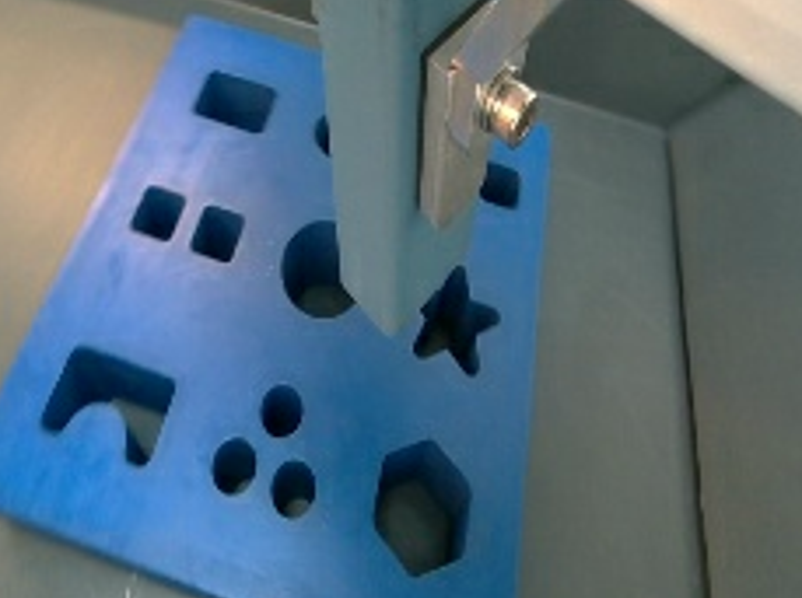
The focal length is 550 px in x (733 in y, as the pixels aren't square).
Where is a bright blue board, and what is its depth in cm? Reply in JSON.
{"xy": [323, 477], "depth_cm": 23.2}
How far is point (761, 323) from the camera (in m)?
0.30
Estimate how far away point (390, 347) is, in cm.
25.9
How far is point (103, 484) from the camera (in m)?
0.22
